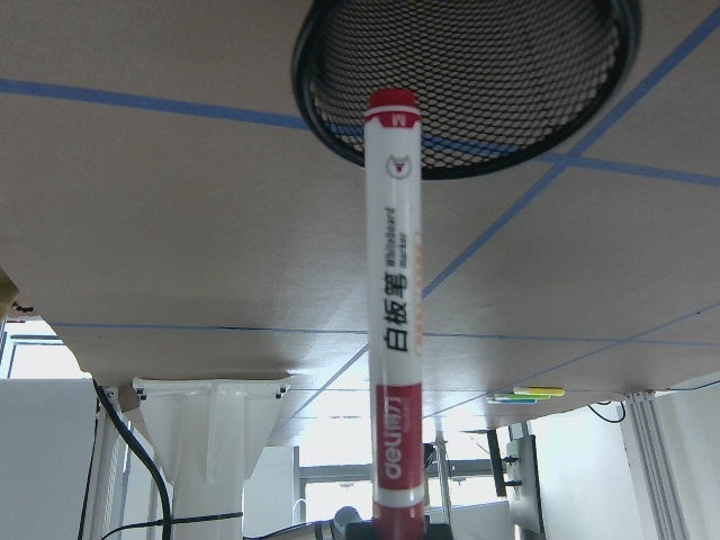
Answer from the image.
Camera distance of point (585, 289) (centimetres)?
Answer: 59.1 cm
What's the depth to point (516, 182) (centimetres)?
Answer: 38.0 cm
How much more distant than point (662, 206) is point (110, 277) (centimetres)?
Answer: 8.7 cm
For the log: distance between point (225, 147) and point (662, 206) (centimetres)?
Answer: 34.1 cm
Estimate the camera's range to point (407, 468). In centimetres, please.
Answer: 12.9 cm
